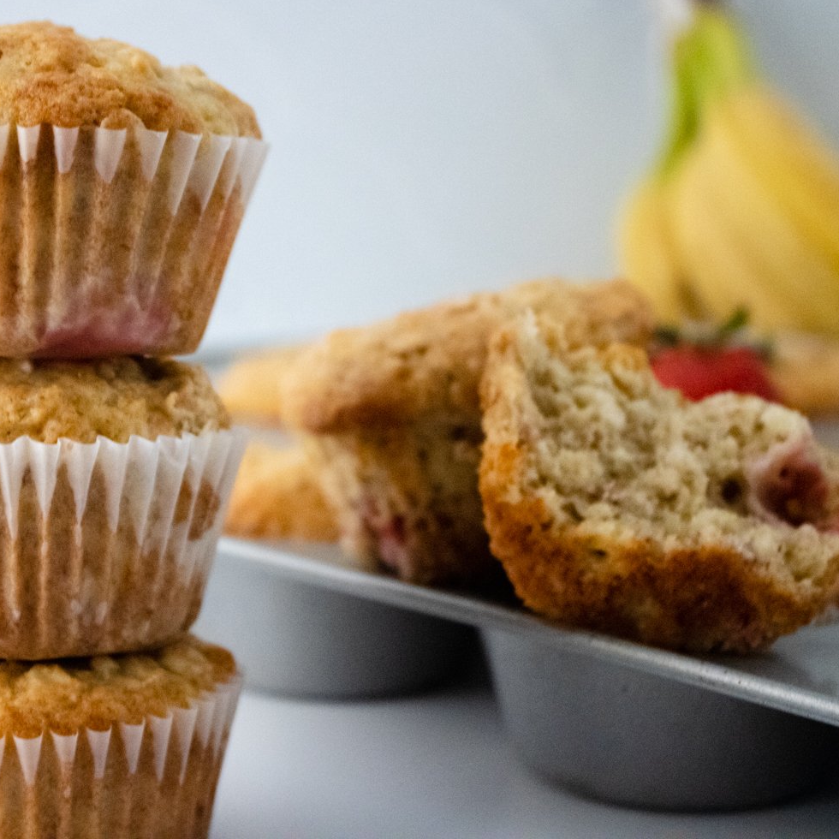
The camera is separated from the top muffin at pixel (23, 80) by 0.29 m.
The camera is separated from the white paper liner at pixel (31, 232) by 0.30 m.
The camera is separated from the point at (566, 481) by 0.32 m.
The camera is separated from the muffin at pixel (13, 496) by 0.30 m.
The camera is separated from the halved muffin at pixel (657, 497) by 0.32 m.
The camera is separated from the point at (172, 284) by 0.31 m.
